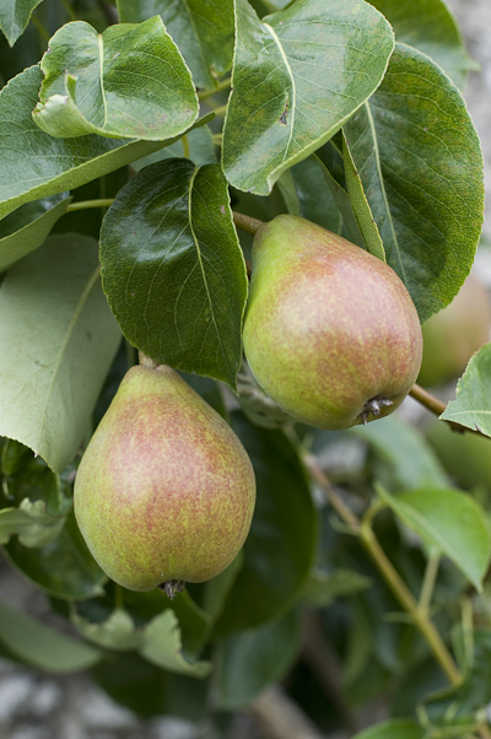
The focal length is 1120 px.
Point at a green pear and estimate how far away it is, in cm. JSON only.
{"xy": [162, 486], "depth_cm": 38.7}
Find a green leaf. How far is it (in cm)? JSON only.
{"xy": [420, 177], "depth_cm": 44.0}
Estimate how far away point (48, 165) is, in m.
0.411
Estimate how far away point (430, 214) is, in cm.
44.1
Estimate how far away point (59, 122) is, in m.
0.393
